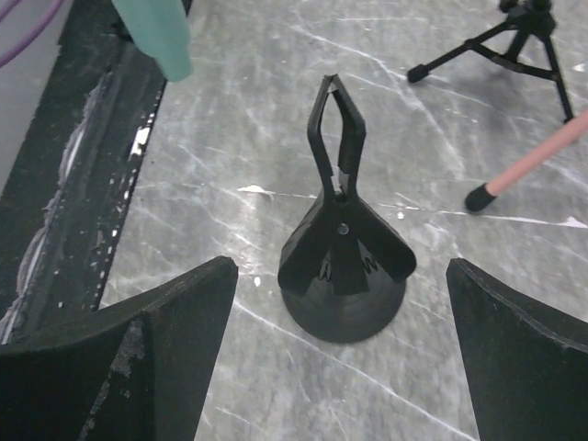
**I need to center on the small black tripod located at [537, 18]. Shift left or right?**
right

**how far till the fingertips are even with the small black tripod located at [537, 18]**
27.1 centimetres

